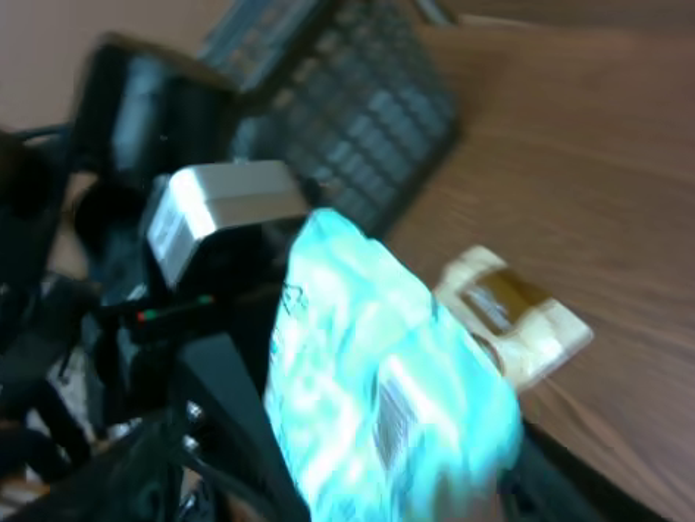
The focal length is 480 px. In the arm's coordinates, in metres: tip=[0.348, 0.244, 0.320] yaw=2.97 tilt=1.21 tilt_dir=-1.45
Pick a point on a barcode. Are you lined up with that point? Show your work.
Barcode: pixel (397, 419)
Spot straight below the gripper: (365, 444)
Offset right in the image ≈ 0.010 m
Offset up in the image ≈ 0.002 m
Image right, in the arm's axes = (cos(yaw), sin(yaw)) = (cos(2.97), sin(2.97)) = (-0.985, 0.171)
Image up, in the arm's axes = (-sin(yaw), cos(yaw)) = (-0.171, -0.985)
Move = offset right * image right + offset up * image up = 0.010 * (-0.985, 0.171) + 0.002 * (-0.171, -0.985) = (-0.010, 0.000) m
Goal = tip + move = (0.348, 0.244) + (-0.010, 0.000) = (0.338, 0.244) m
Distance to move = sqrt((-0.010)^2 + 0.000^2) = 0.010 m
Lined up (within 0.02 m)? 0.010 < 0.02, so yes
